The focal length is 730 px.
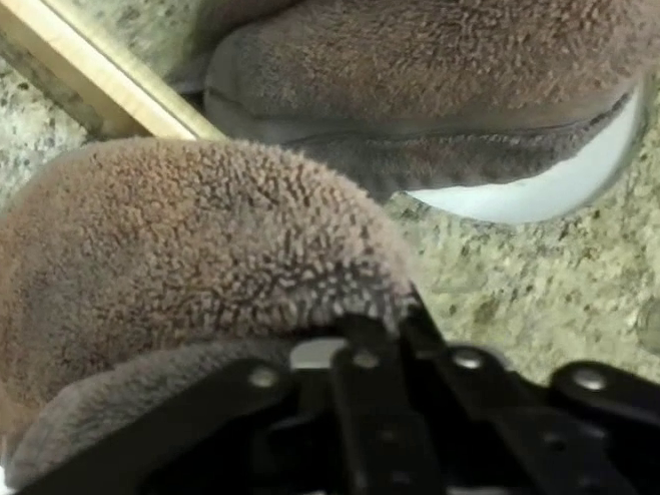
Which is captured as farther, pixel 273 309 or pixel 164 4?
pixel 164 4

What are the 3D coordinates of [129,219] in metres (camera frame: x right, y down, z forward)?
(-0.044, -0.006, 0.158)

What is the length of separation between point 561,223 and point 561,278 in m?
0.051

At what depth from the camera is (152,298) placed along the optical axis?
152 mm

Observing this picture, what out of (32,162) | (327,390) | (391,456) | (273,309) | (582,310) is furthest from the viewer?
(582,310)

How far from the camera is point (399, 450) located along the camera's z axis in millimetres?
97

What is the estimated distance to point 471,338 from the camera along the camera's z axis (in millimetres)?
669

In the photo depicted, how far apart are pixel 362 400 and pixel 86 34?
0.410m

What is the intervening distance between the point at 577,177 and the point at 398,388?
65.8 centimetres

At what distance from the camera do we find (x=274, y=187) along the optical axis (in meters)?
0.155

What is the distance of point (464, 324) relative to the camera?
668 millimetres

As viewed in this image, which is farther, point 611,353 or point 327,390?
point 611,353

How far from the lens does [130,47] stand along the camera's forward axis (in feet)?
1.960

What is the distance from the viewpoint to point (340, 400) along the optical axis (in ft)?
0.365

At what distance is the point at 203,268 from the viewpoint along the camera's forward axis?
15.0 centimetres

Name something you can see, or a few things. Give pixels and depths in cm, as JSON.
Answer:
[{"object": "towel", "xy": [177, 249], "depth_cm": 15.3}]

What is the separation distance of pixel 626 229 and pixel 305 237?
65.1 centimetres

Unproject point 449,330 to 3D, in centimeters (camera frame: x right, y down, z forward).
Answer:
(10.3, 7.3, 66.2)
